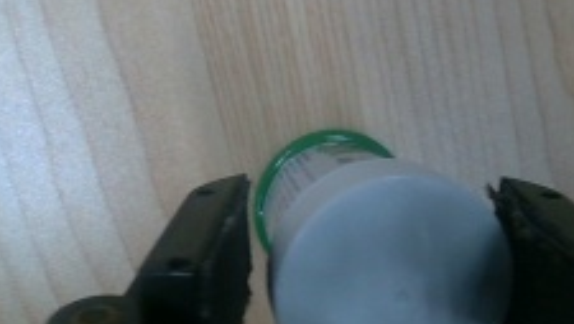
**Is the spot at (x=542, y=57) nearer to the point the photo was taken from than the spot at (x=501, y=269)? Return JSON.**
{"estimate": false}

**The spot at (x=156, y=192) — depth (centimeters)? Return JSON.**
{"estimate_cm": 13.4}

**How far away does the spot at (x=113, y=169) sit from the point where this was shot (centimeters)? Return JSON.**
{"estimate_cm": 13.2}

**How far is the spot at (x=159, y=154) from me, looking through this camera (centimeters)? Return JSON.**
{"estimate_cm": 13.3}

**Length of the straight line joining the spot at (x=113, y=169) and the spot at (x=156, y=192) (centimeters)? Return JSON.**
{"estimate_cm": 1.1}

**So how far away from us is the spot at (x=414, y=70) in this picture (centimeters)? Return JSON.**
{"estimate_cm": 13.7}

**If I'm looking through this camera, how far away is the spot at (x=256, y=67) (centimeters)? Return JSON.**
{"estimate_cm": 13.2}

